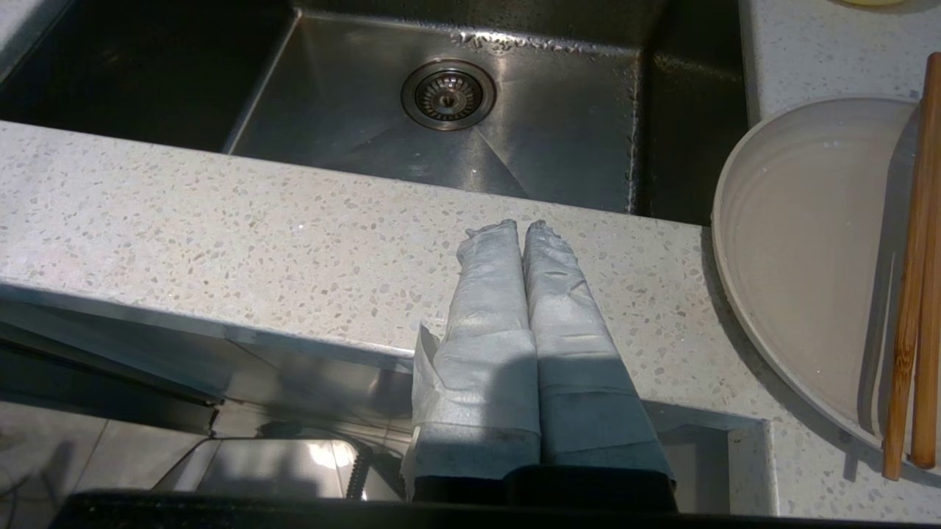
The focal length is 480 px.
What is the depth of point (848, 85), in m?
0.307
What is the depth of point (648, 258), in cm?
25.3
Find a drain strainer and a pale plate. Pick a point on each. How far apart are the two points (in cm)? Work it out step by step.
Drain strainer: pixel (449, 92), depth ≈ 60.2 cm
Pale plate: pixel (811, 189), depth ≈ 25.8 cm
Difference across the image ≈ 27.8 cm
Depth difference = 60.2 − 25.8 = 34.4 cm
Total distance = √(difference across the image² + depth difference²) = √(27.8² + 34.4²) = 44.2 cm
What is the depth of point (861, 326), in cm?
23.1
